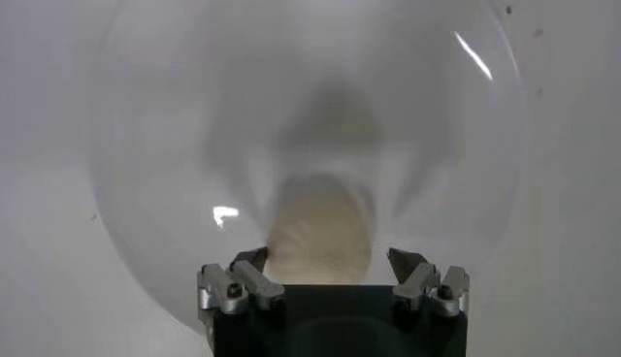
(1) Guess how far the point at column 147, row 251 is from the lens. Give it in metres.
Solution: 0.234 metres.
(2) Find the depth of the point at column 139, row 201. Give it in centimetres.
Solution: 23.1 centimetres.
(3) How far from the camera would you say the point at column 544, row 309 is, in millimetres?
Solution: 291 millimetres.
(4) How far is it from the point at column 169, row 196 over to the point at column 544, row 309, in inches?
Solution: 13.5 inches.
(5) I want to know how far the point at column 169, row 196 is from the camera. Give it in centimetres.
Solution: 23.9 centimetres.
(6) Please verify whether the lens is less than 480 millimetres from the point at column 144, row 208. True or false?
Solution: True.
